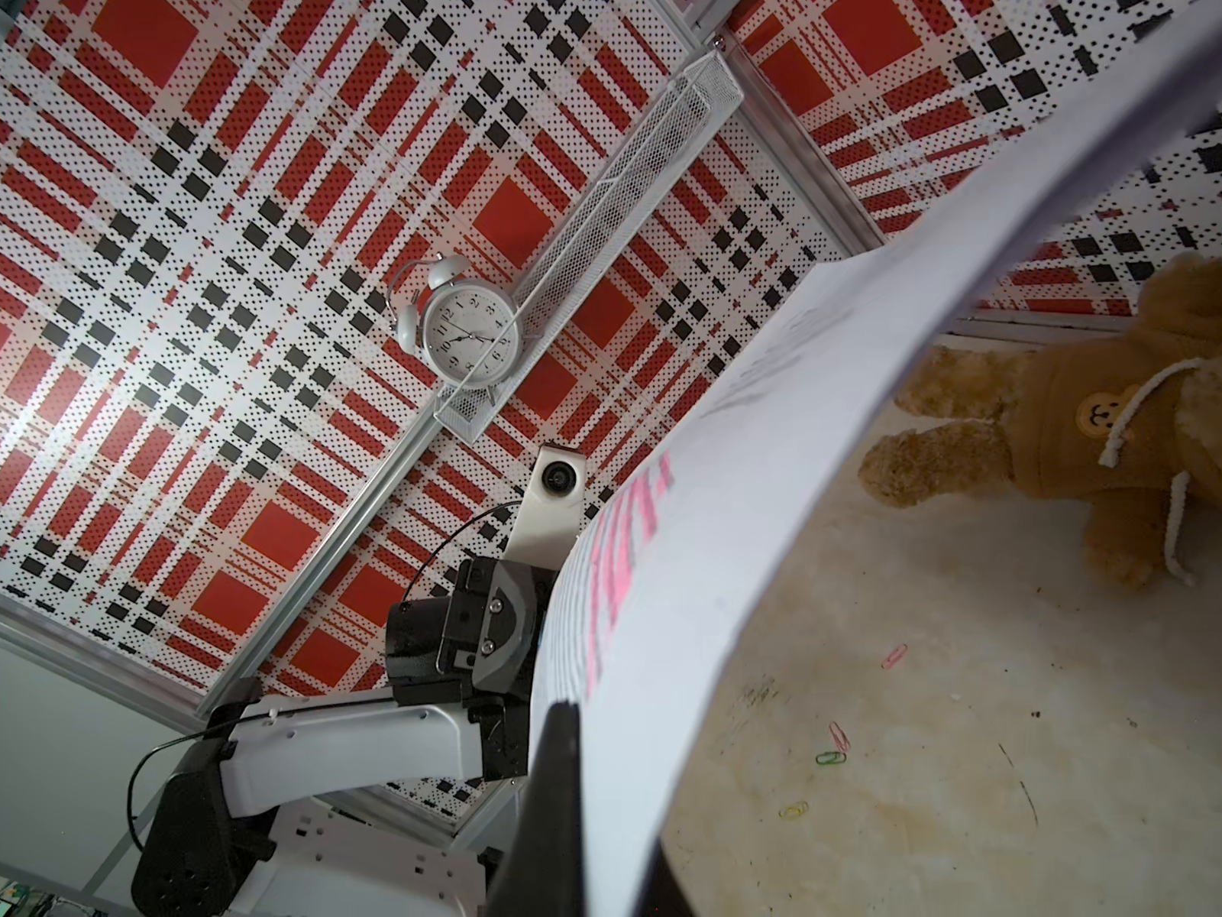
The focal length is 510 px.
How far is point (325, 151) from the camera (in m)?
0.57
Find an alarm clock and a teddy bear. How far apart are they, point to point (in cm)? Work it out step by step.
Alarm clock: pixel (468, 322), depth ≈ 55.9 cm
Teddy bear: pixel (1161, 415), depth ≈ 33.5 cm
Gap in the image plane ≈ 51.2 cm
Depth gap = 55.9 − 33.5 = 22.4 cm
Straight-line distance = √(gap in the image plane² + depth gap²) = √(51.2² + 22.4²) = 55.9 cm
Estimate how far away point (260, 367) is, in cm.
60.9
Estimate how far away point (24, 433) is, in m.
0.58
